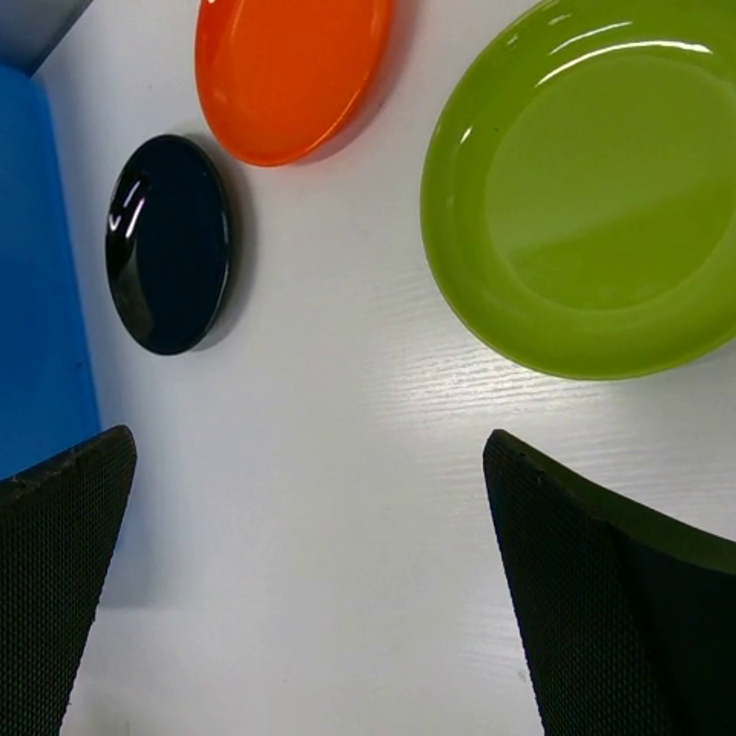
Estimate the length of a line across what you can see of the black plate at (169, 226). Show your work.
Actual size ≈ 14.7 cm
Edge pixels: (168, 135), (168, 354)
Size in the image = 354 − 135 = 219 px
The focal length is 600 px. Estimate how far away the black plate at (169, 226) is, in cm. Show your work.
Distance from the camera = focal length × actual size / size in the image = 600 × 14.7 / 219 = 40.3 cm
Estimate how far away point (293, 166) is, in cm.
35.1
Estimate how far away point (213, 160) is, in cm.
39.7
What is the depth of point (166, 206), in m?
0.420
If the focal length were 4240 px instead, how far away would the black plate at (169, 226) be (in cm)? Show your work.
Distance from the camera = focal length × actual size / size in the image = 4240 × 14.7 / 219 = 284.6 cm
